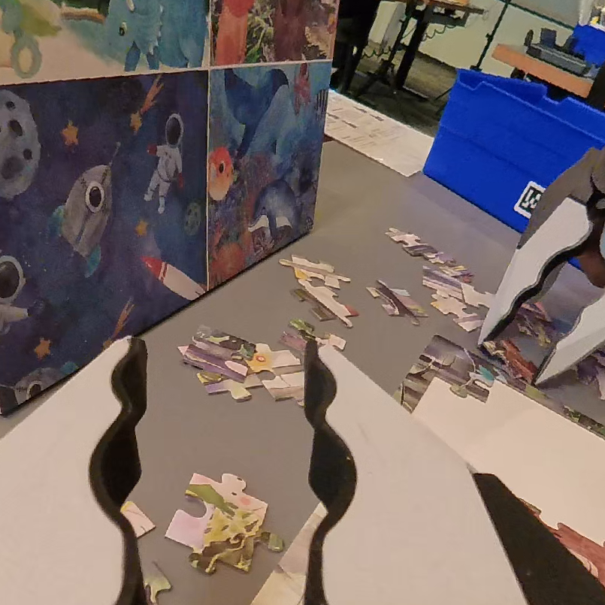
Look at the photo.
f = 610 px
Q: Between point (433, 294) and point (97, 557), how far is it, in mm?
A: 401 mm
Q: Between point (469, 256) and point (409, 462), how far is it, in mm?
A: 472 mm
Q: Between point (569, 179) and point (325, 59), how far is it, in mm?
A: 169 mm
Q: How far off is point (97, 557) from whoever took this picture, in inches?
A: 2.8 in
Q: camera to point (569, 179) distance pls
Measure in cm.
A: 41.4 cm
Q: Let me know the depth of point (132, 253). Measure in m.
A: 0.271 m
